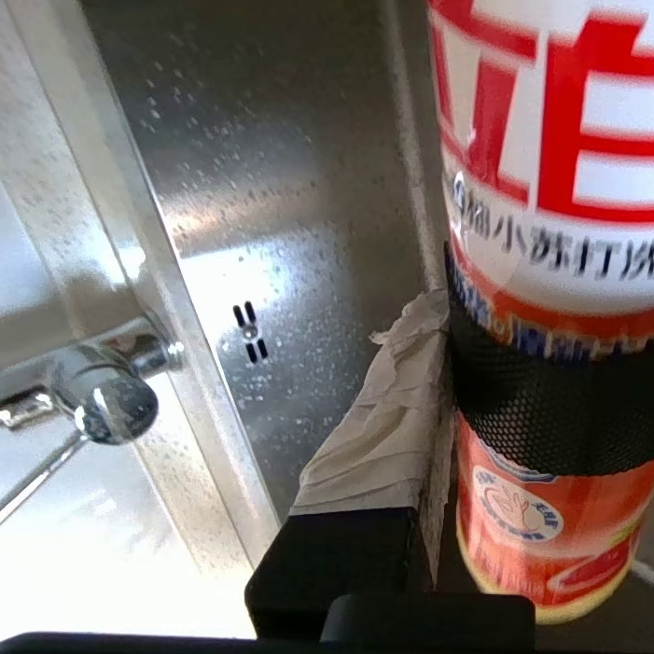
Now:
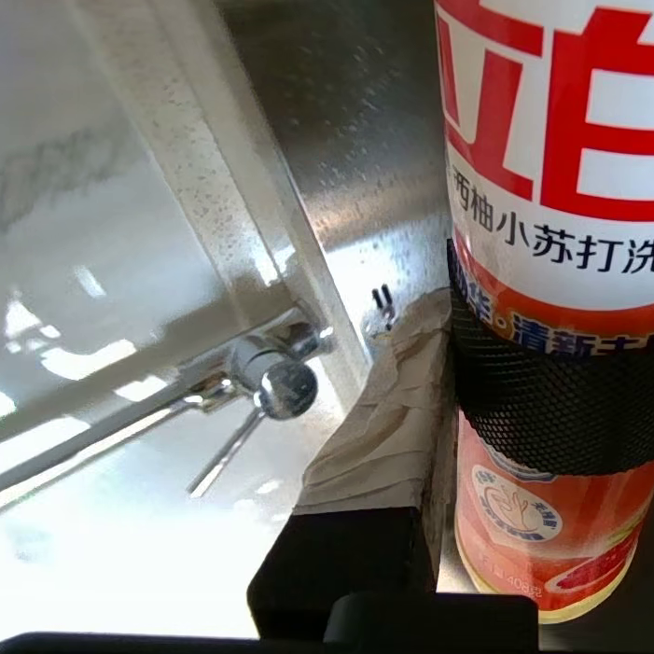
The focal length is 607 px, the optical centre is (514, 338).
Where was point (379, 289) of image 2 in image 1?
[241, 306]
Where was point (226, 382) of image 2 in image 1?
[42, 398]
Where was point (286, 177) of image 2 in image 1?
[141, 176]
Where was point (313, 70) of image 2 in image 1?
[183, 62]
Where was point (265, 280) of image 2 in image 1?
[109, 283]
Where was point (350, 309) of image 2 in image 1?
[206, 324]
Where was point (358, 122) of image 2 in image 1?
[231, 125]
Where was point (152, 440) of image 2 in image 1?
out of view
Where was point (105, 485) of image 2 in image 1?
out of view
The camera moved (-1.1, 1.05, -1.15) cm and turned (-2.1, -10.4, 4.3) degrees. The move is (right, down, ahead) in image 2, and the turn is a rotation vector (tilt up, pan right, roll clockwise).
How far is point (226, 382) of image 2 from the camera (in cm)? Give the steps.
Match in image 1: (42, 398)
Lens distortion: too large to triangulate
Depth ~ 44.8 cm
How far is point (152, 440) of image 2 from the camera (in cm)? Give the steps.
Match in image 1: out of view, so can't triangulate
Depth ~ 49.9 cm
